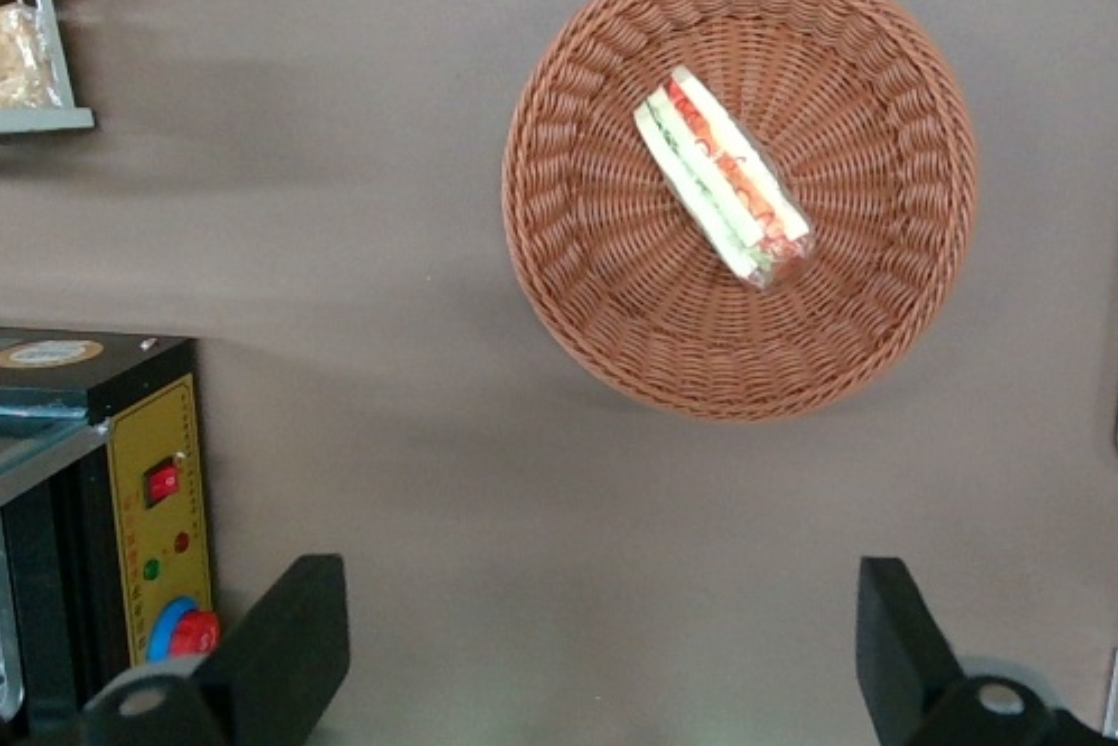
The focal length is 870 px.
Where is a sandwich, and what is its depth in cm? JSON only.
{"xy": [724, 180], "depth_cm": 49.0}
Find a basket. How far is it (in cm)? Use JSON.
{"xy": [559, 236], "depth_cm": 57.3}
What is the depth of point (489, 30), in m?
0.570
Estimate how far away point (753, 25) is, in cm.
55.4
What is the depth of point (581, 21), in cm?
51.2
